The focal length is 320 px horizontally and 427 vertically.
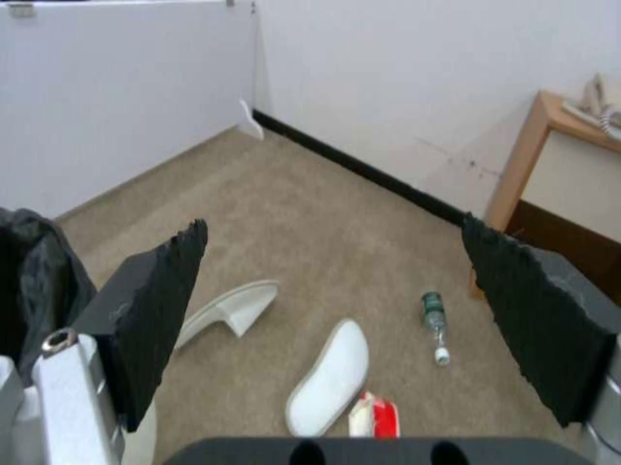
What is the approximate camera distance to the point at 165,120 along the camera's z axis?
109.7cm

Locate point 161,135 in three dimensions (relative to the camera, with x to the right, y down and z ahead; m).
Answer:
(-0.523, -0.255, 1.096)

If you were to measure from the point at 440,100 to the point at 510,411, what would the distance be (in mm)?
778

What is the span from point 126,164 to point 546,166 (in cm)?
119.3

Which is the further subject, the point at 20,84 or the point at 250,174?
the point at 250,174

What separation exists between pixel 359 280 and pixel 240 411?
0.456 metres

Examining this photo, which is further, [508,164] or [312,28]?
[312,28]

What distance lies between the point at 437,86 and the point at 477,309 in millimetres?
592

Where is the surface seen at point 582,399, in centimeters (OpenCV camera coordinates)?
(6.6, 3.0, 7.5)

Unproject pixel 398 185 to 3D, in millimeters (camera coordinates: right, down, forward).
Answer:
(363, -146, 1308)

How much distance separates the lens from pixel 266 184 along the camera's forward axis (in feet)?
3.944

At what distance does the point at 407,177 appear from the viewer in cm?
128.8

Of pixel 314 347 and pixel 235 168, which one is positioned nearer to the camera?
pixel 314 347

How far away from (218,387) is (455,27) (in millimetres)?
1067

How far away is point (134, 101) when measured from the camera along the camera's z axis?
97.6 cm

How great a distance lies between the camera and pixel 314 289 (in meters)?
0.888

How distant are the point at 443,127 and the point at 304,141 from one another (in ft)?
1.972

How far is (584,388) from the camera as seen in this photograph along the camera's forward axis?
74 millimetres

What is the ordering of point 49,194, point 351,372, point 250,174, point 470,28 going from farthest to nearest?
1. point 250,174
2. point 470,28
3. point 49,194
4. point 351,372

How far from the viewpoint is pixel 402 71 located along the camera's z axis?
3.778 ft

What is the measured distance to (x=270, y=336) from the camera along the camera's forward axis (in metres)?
0.760

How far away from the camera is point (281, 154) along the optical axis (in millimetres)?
1390

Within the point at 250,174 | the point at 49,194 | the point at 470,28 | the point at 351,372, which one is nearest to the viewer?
the point at 351,372
